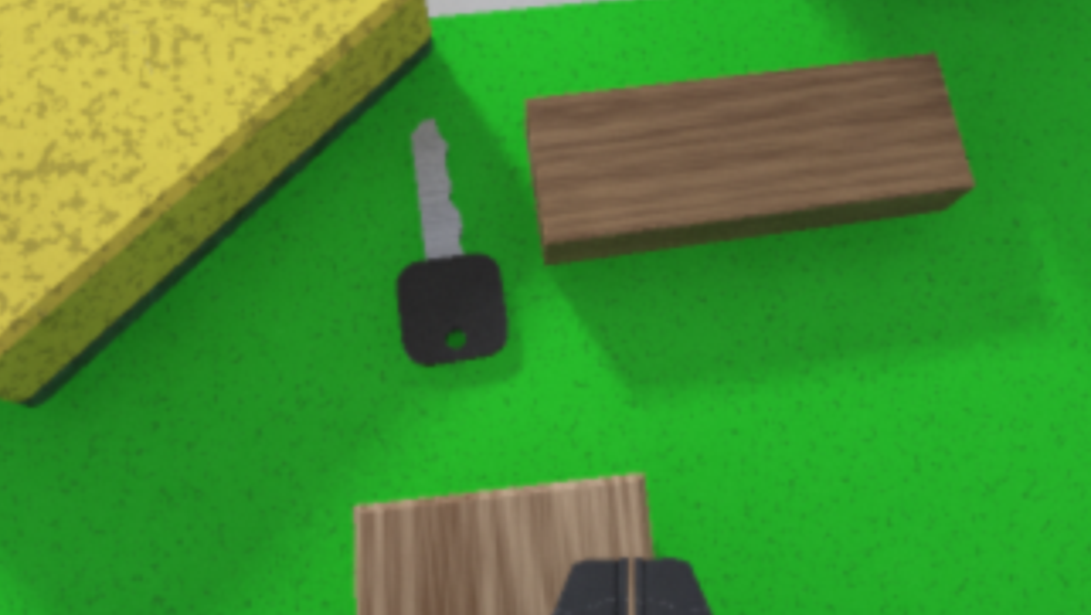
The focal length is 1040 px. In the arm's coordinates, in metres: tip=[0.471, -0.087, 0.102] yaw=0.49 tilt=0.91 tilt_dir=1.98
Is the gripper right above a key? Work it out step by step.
Key: at (446, 273)
Where the gripper would land if lowered straight down: (615, 566)
Offset right in the image ~ -0.030 m
Offset up in the image ~ 0.054 m
Image right, in the arm's axes = (cos(yaw), sin(yaw)) = (cos(0.49), sin(0.49)) = (0.882, 0.471)
Image up, in the arm's axes = (-sin(yaw), cos(yaw)) = (-0.471, 0.882)
Move = offset right * image right + offset up * image up = -0.030 * (0.882, 0.471) + 0.054 * (-0.471, 0.882) = (-0.052, 0.033) m
Goal = tip + move = (0.471, -0.087) + (-0.052, 0.033) = (0.419, -0.054) m
Length of the move = sqrt((-0.052)**2 + 0.033**2) = 0.062 m
Lined up (within 0.02 m)? 0.062 >= 0.02, so no
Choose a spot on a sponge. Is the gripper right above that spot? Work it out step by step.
Sponge: at (79, 93)
Where the gripper would land if lowered straight down: (615, 566)
Offset right in the image ~ -0.094 m
Offset up in the image ~ 0.079 m
Image right, in the arm's axes = (cos(yaw), sin(yaw)) = (cos(0.49), sin(0.49)) = (0.882, 0.471)
Image up, in the arm's axes = (-sin(yaw), cos(yaw)) = (-0.471, 0.882)
Move = offset right * image right + offset up * image up = -0.094 * (0.882, 0.471) + 0.079 * (-0.471, 0.882) = (-0.120, 0.025) m
Goal = tip + move = (0.471, -0.087) + (-0.120, 0.025) = (0.351, -0.062) m
Length of the move = sqrt((-0.120)**2 + 0.025**2) = 0.123 m
Lined up (within 0.02 m)? 0.123 >= 0.02, so no
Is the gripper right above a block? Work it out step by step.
Block: at (742, 157)
Where the gripper would land if lowered straight down: (615, 566)
Offset right in the image ~ 0.029 m
Offset up in the image ~ 0.075 m
Image right, in the arm's axes = (cos(yaw), sin(yaw)) = (cos(0.49), sin(0.49)) = (0.882, 0.471)
Image up, in the arm's axes = (-sin(yaw), cos(yaw)) = (-0.471, 0.882)
Move = offset right * image right + offset up * image up = 0.029 * (0.882, 0.471) + 0.075 * (-0.471, 0.882) = (-0.010, 0.080) m
Goal = tip + move = (0.471, -0.087) + (-0.010, 0.080) = (0.461, -0.007) m
Length of the move = sqrt((-0.010)**2 + 0.080**2) = 0.081 m
Lined up (within 0.02 m)? 0.081 >= 0.02, so no
